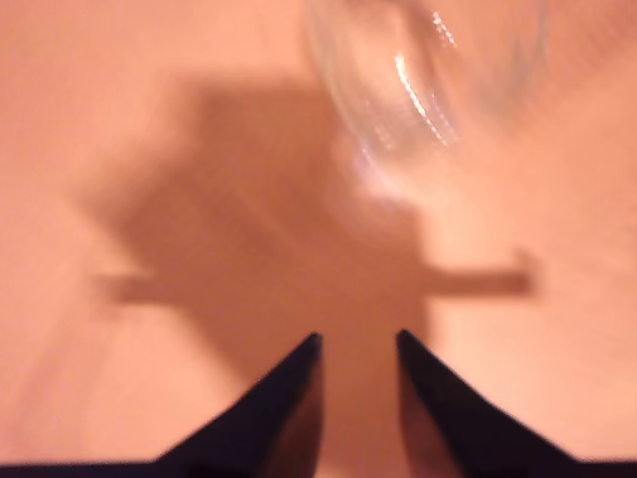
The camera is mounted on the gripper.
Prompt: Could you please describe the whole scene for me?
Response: A dark two-fingered gripper points towards a plain, orange-pink surface with a broad shadow cast across it. Near the top is a clear, shiny object, possibly glass or plastic, that is partly cut off by the edge of the photo.

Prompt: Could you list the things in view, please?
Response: Gripper fingers, a clear shiny object, a shadow, an orange-pink surface

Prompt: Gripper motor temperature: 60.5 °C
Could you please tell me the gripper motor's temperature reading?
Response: The gripper motor temperature reads 60.5 °C.

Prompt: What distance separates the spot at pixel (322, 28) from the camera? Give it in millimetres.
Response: 278 mm

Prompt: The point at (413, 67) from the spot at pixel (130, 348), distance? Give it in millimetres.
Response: 192 mm

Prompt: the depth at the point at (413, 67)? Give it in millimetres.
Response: 272 mm

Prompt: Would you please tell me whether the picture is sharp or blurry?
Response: The picture is quite blurry overall.

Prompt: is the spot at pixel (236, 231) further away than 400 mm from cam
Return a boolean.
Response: false

